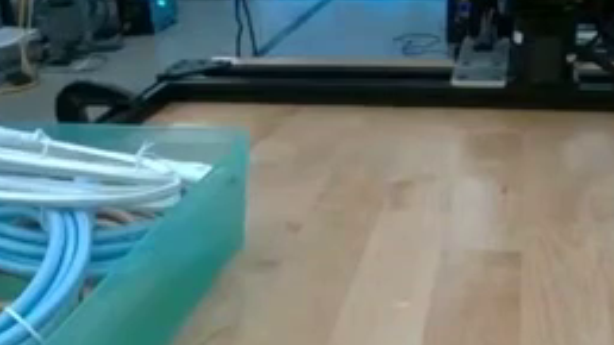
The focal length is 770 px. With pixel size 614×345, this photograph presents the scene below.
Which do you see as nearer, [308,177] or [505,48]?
[308,177]

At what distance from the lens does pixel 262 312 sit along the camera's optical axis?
0.414m

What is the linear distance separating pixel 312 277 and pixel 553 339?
0.468ft

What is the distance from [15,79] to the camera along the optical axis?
4.053 meters

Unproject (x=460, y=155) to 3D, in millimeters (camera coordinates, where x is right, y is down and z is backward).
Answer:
(122, -12, -609)

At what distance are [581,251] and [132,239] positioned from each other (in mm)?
261

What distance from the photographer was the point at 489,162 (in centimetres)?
58.9

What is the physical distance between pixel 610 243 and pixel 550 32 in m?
0.301

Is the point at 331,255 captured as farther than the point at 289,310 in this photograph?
Yes

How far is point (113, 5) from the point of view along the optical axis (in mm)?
4577

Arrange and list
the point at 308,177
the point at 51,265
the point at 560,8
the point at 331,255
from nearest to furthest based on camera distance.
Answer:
the point at 51,265 < the point at 331,255 < the point at 308,177 < the point at 560,8

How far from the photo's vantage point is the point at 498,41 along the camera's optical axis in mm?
843

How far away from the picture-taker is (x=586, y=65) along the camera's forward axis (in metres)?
0.730

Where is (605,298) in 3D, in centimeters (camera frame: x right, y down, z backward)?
(16.1, 6.7, -40.1)

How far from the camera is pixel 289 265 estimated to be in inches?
18.15

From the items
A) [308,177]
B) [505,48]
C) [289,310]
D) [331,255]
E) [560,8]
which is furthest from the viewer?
[505,48]

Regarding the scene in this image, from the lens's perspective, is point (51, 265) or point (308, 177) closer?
point (51, 265)

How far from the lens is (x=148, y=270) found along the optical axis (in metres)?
0.358

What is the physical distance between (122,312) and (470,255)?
21.5cm

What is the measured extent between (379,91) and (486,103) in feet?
0.336

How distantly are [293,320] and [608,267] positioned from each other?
0.184 metres

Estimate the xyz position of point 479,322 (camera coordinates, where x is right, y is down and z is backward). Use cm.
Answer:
(9.0, 7.8, -39.0)

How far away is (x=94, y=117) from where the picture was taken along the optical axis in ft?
2.428
